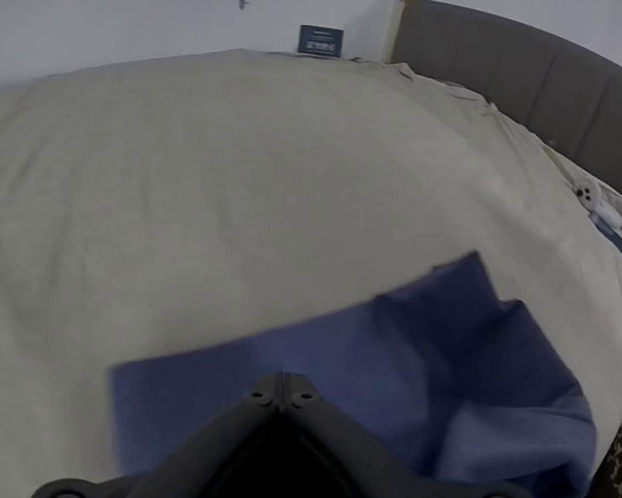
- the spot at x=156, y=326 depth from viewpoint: 6.9 in
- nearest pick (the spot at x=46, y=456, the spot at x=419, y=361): the spot at x=46, y=456
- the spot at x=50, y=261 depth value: 7.1 in
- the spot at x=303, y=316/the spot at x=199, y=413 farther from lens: the spot at x=303, y=316
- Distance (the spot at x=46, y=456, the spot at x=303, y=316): 7.1 in
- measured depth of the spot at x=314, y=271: 9.3 in
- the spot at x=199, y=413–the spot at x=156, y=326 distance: 2.5 in
